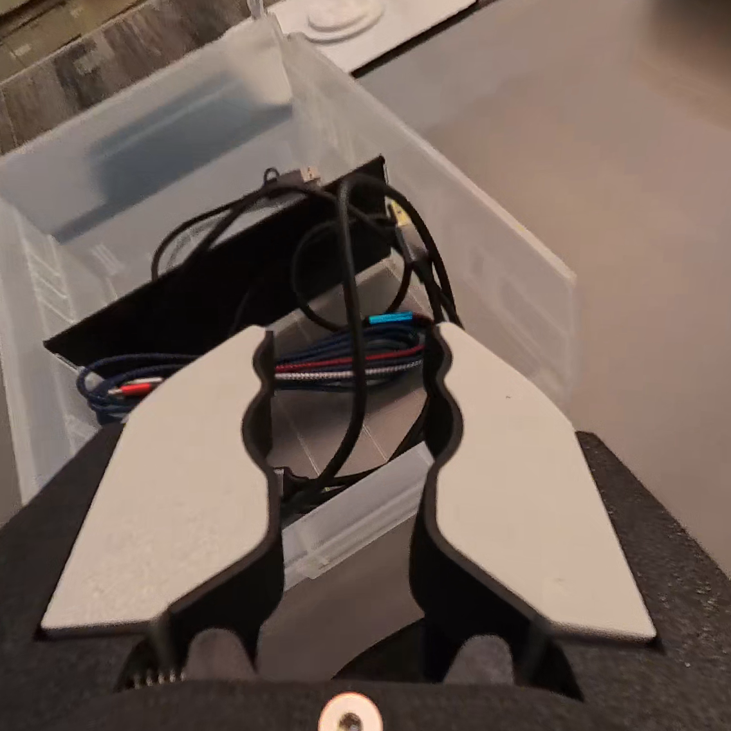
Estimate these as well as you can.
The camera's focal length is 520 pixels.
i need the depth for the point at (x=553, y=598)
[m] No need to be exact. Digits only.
0.07

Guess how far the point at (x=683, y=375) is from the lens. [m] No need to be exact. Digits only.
0.26

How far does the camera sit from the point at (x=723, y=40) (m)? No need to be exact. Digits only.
0.38

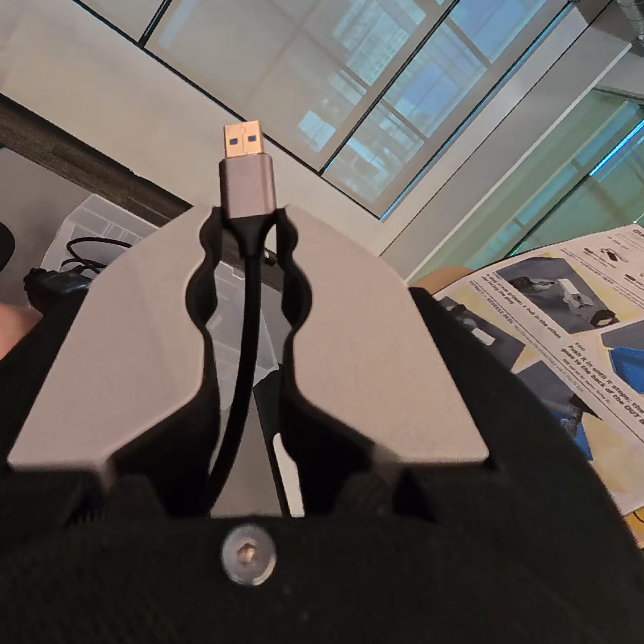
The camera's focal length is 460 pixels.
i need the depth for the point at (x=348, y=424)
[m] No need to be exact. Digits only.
0.07

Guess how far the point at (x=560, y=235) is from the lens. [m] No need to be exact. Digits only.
4.63

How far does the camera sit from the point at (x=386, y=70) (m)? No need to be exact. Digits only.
3.06

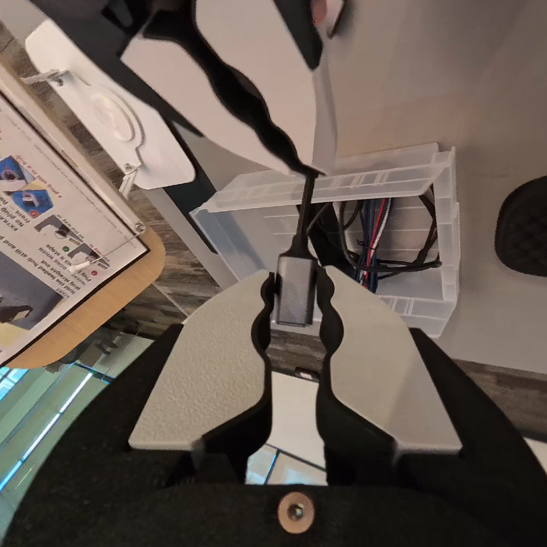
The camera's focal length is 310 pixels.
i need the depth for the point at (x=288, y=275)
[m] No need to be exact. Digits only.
0.14

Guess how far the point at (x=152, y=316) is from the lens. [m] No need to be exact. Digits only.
4.07

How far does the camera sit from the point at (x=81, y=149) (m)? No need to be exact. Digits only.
0.37

